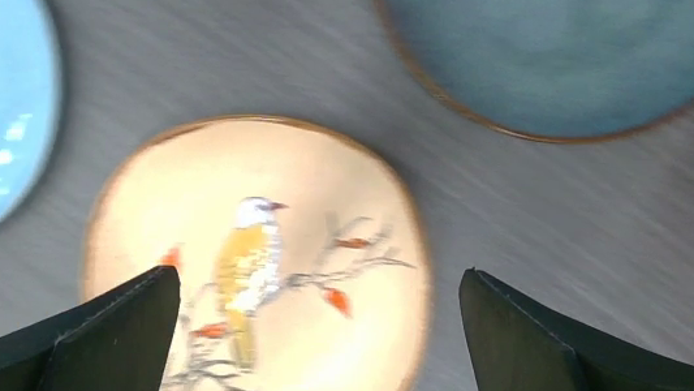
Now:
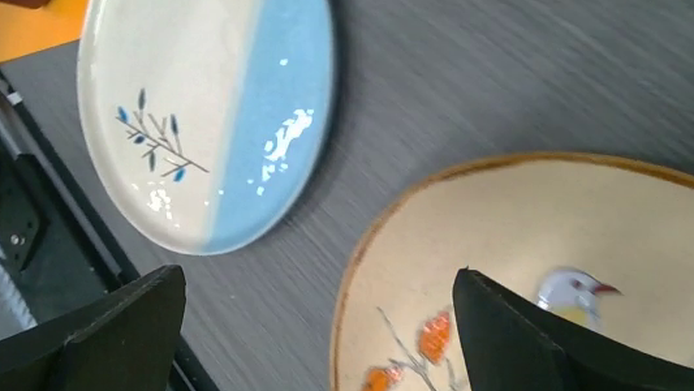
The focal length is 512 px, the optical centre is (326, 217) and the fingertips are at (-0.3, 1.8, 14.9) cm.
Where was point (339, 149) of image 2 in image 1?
[70, 135]
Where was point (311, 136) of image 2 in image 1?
[42, 126]
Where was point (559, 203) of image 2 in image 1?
[237, 152]
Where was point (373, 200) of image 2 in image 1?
[102, 173]
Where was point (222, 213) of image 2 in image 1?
out of view
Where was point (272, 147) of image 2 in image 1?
[3, 141]
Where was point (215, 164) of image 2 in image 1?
out of view
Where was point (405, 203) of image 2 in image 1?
[128, 166]
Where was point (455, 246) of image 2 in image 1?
[171, 194]
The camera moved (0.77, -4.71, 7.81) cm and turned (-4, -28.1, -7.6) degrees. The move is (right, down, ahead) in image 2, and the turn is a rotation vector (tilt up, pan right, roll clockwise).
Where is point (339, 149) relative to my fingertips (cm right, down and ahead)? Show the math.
Match in image 1: (70, 135)
Lens distortion: small
With the camera's turn undone = (70, 135) rotated by (4, 28.1, 7.6) degrees = (351, 93)
Disparity in y = 93 - 149 = -56 px
Pixels from centre = 93 - 217 = -124 px
Depth = (focal length * move down - pixels from centre * move ahead) / disparity = (512 * (-4.71) - (-124) * 7.81) / (-56) = (-2411.52 - (-968.44)) / (-56) = -1443.08 / (-56) = 25.8 cm
Right of the camera = (x - centre x) * depth / focal length = (339 - 326) * 25.8 / 512 = 0.7 cm
Down from the camera = (y - centre y) * depth / focal length = (149 - 217) * 25.8 / 512 = -3.4 cm
From the fingertips = (right, down, depth) - fingertips = (0.7, -3.4, 25.8) - (-0.3, 1.8, 14.9) = (1.0, -5.2, 10.9) cm
Is that point where the fingertips would close? no
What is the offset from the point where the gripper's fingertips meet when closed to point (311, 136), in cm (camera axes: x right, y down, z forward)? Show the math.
Match in image 1: (42, 126)
Lens distortion: small
With the camera's turn undone = (42, 126) rotated by (4, 28.1, 7.6) degrees = (330, 84)
Disparity in y = 84 - 136 = -52 px
Pixels from centre = 84 - 217 = -133 px
Depth = (focal length * move down - pixels from centre * move ahead) / disparity = (512 * (-4.71) - (-133) * 7.81) / (-52) = (-2411.52 - (-1038.73)) / (-52) = -1372.79 / (-52) = 26.4 cm
Right of the camera = (x - centre x) * depth / focal length = (311 - 326) * 26.4 / 512 = -0.8 cm
Down from the camera = (y - centre y) * depth / focal length = (136 - 217) * 26.4 / 512 = -4.2 cm
From the fingertips = (right, down, depth) - fingertips = (-0.8, -4.2, 26.4) - (-0.3, 1.8, 14.9) = (-0.5, -6.0, 11.5) cm
Is that point where the fingertips would close? no
